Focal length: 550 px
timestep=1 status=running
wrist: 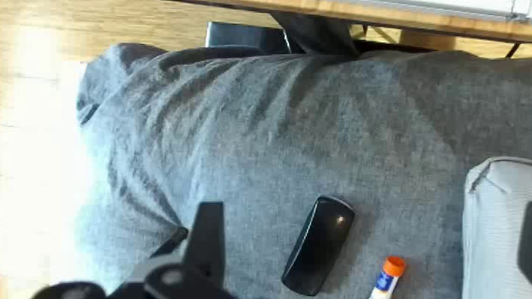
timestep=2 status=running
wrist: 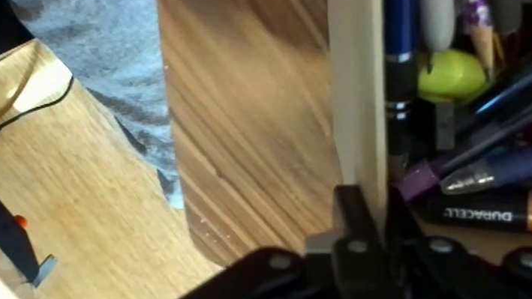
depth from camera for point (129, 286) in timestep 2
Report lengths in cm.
155.4 cm

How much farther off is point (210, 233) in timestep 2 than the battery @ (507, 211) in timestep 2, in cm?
9.0 cm

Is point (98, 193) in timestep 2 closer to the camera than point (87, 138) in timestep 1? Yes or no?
no

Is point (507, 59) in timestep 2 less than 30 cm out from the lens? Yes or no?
yes

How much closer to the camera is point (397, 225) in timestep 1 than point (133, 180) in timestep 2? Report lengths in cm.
62.7 cm

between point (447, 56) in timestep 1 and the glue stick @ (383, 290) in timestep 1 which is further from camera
point (447, 56) in timestep 1

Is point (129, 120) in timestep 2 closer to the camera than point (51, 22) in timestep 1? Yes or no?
yes

